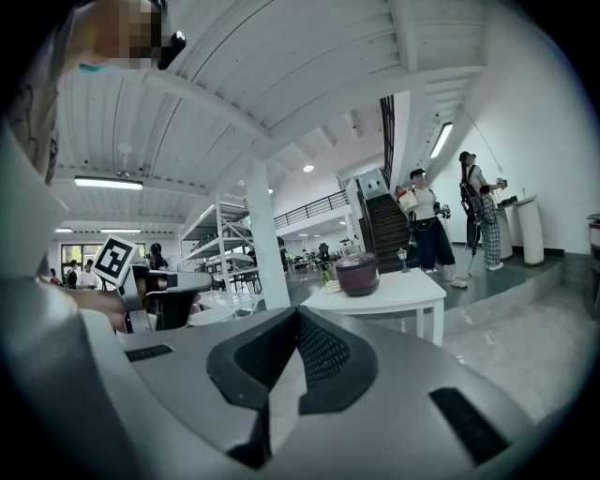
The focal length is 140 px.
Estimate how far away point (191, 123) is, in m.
1.232
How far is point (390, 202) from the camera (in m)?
5.193
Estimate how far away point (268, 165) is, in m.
7.196
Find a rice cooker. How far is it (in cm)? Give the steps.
Pixel: (357, 276)
Opposite edges: (338, 278), (378, 271)
Size in the image = √((378 − 338)² + (278 − 271)²) = 41 px
Physical size ≈ 23.7 cm
Depth = focal length × physical size ÷ size in the image = 140 × 23.7 ÷ 41 = 80.9 cm
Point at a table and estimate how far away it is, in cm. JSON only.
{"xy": [405, 292], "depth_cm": 65.0}
